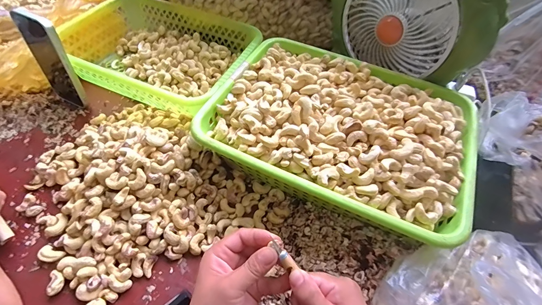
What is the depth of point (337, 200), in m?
0.358
